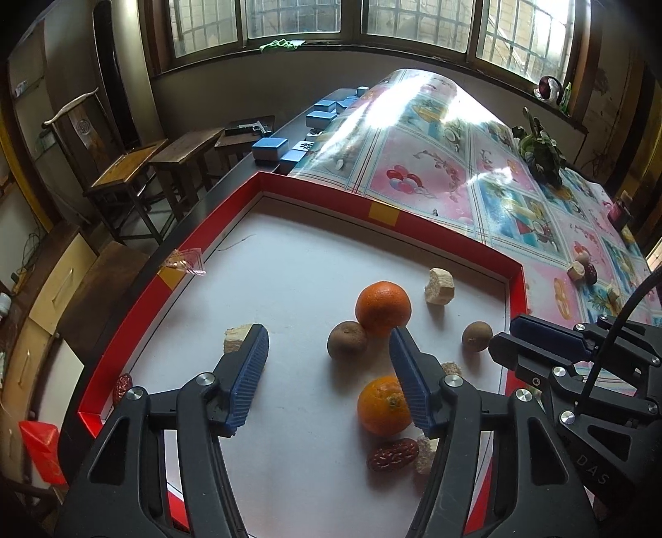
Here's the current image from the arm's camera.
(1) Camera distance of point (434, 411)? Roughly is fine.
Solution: Around 6 cm
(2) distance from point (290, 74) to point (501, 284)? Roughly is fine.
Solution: Around 136 cm
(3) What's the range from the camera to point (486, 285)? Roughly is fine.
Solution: Around 19 cm
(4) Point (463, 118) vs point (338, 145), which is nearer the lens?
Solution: Point (338, 145)
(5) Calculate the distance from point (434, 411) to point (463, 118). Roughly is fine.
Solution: Around 49 cm
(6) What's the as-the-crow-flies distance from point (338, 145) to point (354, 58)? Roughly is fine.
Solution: Around 107 cm
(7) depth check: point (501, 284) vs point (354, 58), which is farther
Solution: Point (354, 58)
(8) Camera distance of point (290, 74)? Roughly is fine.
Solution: Around 102 cm
